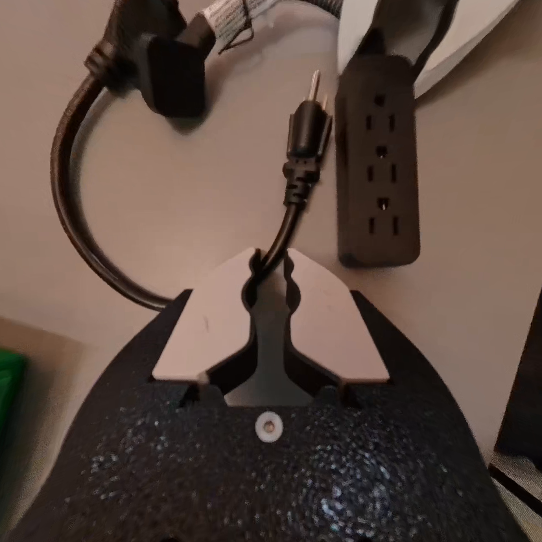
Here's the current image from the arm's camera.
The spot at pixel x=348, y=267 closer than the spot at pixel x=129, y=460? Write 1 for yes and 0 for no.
0

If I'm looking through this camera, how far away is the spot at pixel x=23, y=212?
14.5 cm

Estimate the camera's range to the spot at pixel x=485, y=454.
14.0 cm

